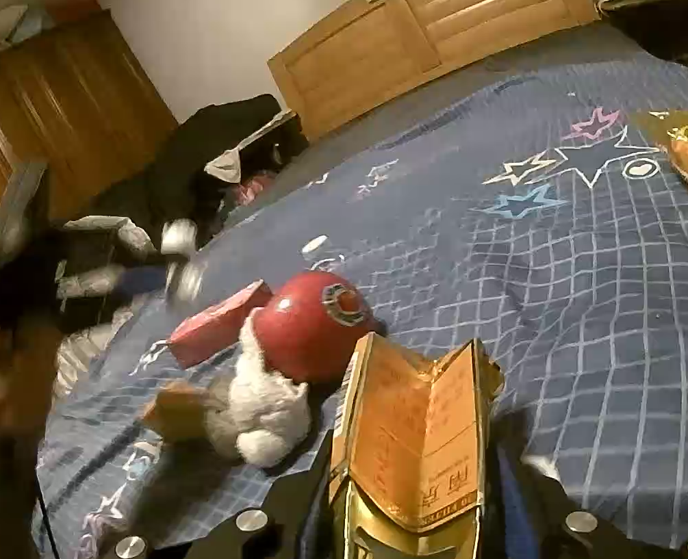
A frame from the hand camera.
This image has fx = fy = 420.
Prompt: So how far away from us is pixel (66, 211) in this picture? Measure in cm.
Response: 184.6

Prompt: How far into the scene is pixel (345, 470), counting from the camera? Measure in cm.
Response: 9.6

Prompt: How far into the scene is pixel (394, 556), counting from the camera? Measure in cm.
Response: 8.3

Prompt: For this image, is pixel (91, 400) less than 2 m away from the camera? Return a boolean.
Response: True

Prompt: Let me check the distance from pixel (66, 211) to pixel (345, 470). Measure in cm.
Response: 232.6

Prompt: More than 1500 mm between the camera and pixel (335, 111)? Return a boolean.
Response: True

